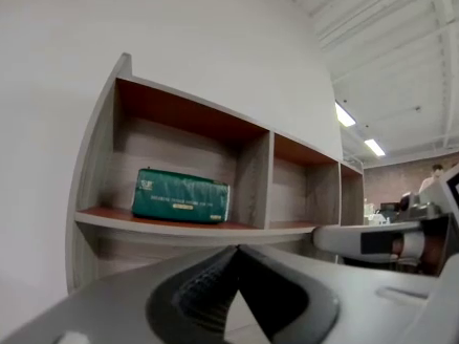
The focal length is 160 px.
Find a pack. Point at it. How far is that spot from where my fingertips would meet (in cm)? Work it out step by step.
Where the fingertips would meet: at (242, 243), depth: about 11.0 cm
Pack: at (180, 197), depth: about 24.4 cm
Forward = object depth - fingertip depth = 24.4 - 11.0 = 13.4 cm
Right of the fingertips: about -8.9 cm
Down from the fingertips: about -1.0 cm
Distance = sqrt(forward^2 + right^2 + down^2) = sqrt(13.4^2 + (-8.9)^2 + (-1.0)^2) = 16.1 cm
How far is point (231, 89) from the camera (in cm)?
45.2
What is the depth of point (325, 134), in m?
0.699
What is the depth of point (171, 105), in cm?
26.4
